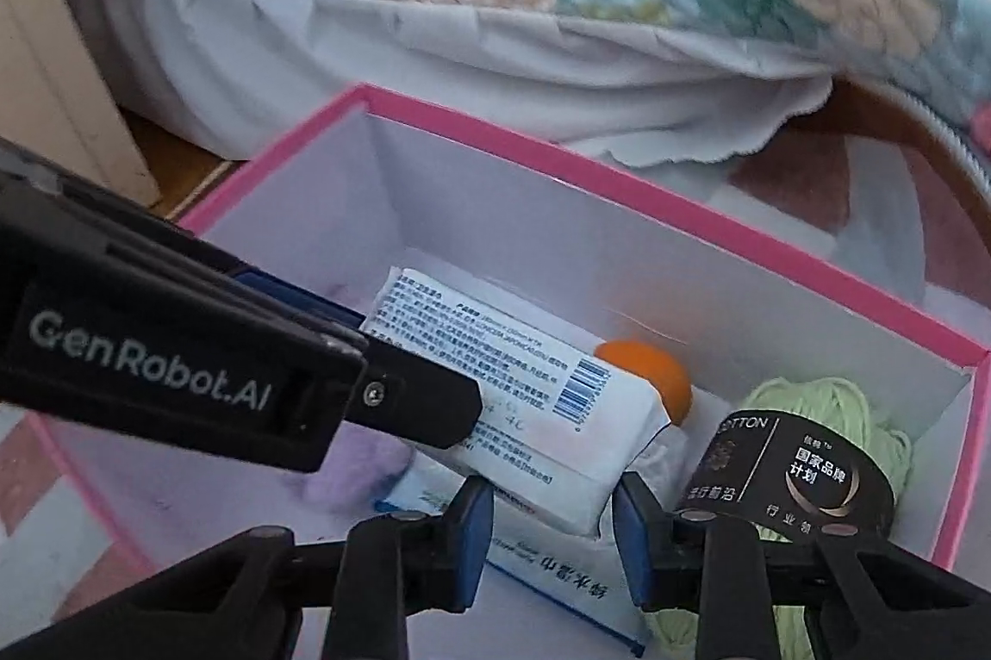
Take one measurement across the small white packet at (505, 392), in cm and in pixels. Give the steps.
Actual size ~ 3.6 cm
Endpoints: (463, 472), (539, 330)
Apparent size = sqrt((539 - 463)**2 + (472 - 330)**2) = 161 px
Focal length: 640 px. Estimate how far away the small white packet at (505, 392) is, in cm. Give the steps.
Depth = focal length * actual size / apparent size = 640 * 3.6 / 161 = 14.3 cm
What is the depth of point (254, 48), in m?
0.341
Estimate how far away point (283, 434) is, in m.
0.079
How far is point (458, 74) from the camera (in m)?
0.335
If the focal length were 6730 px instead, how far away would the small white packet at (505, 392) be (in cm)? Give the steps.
Depth = focal length * actual size / apparent size = 6730 * 3.6 / 161 = 150.5 cm
